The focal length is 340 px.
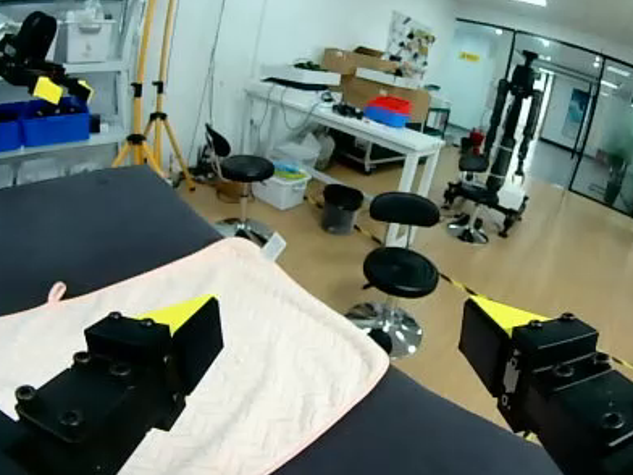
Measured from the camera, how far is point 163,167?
7.399ft

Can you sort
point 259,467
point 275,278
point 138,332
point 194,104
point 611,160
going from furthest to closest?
point 611,160 > point 194,104 > point 275,278 > point 259,467 > point 138,332

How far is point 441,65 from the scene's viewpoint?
4.257 metres

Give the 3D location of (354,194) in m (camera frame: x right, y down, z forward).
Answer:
(0.233, -0.263, 2.073)

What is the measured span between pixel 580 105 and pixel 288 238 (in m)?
4.066

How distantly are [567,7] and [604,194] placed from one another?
2.431 meters

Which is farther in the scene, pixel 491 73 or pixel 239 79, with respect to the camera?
pixel 491 73

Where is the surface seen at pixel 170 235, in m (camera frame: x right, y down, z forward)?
(-0.271, 0.002, 0.593)

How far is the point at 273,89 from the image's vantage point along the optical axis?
213.9 centimetres

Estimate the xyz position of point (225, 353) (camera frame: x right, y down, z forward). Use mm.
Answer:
(-113, 145, 395)

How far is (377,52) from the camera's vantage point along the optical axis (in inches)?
122.40

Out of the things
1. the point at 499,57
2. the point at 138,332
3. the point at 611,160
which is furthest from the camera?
the point at 499,57

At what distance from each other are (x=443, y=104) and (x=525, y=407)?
4.067m

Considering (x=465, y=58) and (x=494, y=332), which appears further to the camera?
(x=465, y=58)

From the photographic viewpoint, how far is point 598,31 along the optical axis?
254.0 centimetres

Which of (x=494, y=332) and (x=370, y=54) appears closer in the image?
(x=494, y=332)

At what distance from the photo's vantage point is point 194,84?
215.2cm

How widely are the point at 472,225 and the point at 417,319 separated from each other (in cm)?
111.1

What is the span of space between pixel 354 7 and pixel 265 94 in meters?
1.525

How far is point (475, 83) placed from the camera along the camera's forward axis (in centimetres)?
418.0

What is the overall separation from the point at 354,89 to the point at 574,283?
8.001ft

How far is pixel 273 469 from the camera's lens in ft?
0.906

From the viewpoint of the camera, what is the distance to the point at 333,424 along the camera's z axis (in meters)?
0.334
